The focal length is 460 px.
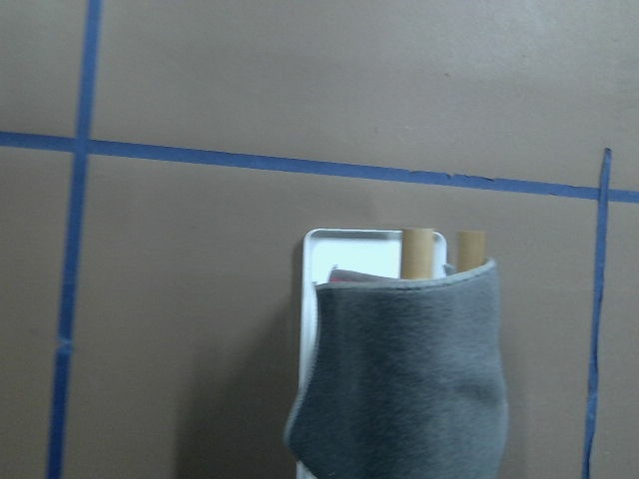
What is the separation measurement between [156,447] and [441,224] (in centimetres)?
26.2

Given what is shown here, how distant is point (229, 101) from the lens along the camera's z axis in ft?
1.09

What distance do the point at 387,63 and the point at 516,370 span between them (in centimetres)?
25.9

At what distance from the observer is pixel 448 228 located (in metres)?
0.36

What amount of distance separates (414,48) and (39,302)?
12.81 inches

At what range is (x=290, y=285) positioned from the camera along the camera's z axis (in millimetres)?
338

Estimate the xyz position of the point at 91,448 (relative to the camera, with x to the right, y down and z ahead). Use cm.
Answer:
(-15.5, 14.0, 31.3)

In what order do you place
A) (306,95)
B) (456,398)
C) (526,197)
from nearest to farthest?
(456,398) → (306,95) → (526,197)

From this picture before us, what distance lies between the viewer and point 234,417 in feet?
1.08

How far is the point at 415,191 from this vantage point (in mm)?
355

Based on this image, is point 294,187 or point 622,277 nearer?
point 294,187

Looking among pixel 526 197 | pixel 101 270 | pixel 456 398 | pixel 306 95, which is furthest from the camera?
pixel 526 197

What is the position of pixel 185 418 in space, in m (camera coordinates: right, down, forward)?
(-0.094, 0.123, 0.324)

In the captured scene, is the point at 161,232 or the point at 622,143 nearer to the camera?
the point at 161,232

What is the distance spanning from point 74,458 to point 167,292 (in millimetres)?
126

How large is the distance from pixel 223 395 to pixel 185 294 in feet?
0.25

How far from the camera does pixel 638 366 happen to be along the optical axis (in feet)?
1.26

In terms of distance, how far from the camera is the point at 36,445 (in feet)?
1.01

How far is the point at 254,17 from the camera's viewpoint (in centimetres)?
33.7

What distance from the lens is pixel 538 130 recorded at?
14.64 inches

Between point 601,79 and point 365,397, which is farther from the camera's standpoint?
point 601,79

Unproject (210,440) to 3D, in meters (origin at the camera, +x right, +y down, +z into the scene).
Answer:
(-0.077, 0.140, 0.327)

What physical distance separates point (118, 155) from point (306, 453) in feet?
0.75
